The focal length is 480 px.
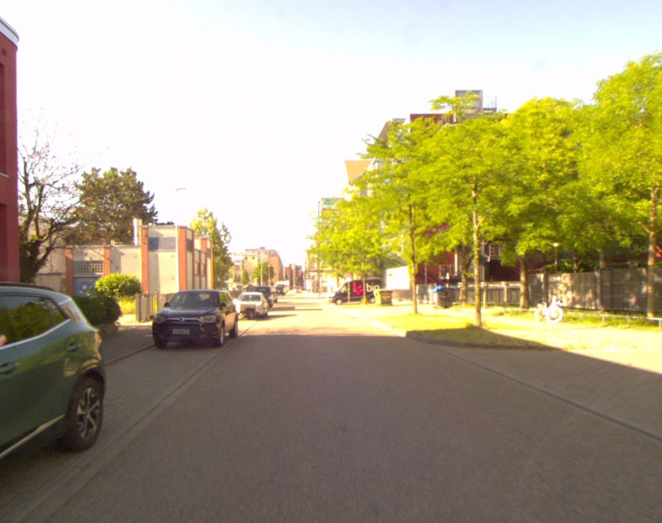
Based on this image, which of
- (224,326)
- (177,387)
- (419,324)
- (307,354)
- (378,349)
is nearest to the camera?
(177,387)

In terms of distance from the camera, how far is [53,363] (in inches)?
156

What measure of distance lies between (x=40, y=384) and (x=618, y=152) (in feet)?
49.4

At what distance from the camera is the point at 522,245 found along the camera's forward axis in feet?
65.8

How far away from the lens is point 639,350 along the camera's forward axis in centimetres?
1108

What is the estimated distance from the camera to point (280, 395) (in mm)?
7362

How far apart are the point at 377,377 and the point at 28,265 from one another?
13651 mm

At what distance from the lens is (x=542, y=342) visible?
1207cm

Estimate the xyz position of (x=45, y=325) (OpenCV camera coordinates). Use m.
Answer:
(-2.65, 0.59, 4.21)

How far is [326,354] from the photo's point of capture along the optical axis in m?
11.5

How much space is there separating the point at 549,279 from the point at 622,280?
7.19 metres

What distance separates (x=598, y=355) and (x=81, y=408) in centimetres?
1025

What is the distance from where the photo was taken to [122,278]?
30.3 m

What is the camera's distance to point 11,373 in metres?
3.40

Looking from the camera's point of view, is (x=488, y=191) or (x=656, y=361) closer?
(x=656, y=361)

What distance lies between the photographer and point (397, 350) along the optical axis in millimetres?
12319

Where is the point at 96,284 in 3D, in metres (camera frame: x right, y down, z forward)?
(-17.29, 1.70, 33.97)

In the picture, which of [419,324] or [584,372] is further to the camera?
[419,324]

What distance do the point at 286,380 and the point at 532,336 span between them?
8.26 metres

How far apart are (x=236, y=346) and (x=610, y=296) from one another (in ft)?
69.2

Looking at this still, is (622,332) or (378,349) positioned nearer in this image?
(378,349)

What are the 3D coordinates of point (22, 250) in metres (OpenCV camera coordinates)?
(-10.26, -0.35, 15.27)

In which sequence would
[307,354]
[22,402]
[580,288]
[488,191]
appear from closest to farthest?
1. [22,402]
2. [307,354]
3. [488,191]
4. [580,288]
